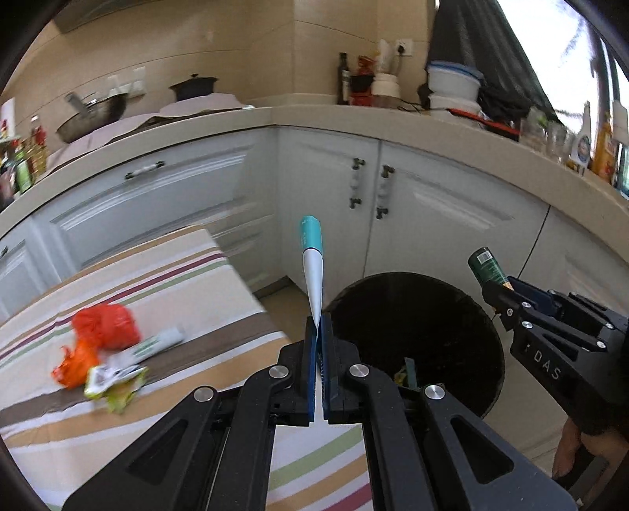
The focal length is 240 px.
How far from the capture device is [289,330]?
0.917m

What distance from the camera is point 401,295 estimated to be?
387mm

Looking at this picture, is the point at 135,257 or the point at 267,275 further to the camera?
the point at 267,275

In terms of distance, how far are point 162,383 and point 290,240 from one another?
756 millimetres

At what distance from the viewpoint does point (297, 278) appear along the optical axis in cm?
98.0

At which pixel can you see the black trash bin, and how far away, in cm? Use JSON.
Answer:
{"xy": [464, 302], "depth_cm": 33.8}

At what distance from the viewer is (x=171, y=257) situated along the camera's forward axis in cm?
30.0

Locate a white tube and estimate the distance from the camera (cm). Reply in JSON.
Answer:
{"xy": [157, 342], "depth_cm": 17.4}

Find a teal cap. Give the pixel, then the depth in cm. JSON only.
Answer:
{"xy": [311, 233], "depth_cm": 14.6}

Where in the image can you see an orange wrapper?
(77, 363)

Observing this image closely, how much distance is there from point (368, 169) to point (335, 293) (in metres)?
0.439

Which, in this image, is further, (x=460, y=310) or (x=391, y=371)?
(x=391, y=371)

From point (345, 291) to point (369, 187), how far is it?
27.1cm

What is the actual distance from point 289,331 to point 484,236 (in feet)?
2.520

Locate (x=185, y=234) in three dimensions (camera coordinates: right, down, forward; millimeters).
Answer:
(-217, -49, 352)

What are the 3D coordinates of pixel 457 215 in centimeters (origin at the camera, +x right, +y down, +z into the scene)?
(24.5, -8.6, 36.9)

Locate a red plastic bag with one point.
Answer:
[105,326]

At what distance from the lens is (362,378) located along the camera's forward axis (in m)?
0.073

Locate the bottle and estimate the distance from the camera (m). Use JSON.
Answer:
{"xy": [486, 267], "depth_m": 0.155}

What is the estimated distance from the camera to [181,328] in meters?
0.204

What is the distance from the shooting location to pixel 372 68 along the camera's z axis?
2.321ft

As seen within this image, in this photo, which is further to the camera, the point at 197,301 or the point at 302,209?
the point at 302,209

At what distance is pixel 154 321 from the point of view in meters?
0.208
